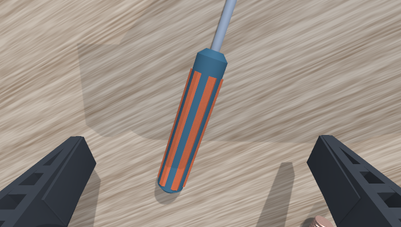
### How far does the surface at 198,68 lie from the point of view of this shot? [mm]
Approximately 87 millimetres

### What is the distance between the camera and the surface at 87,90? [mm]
Approximately 104 millimetres

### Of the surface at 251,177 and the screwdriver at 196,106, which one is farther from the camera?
The surface at 251,177

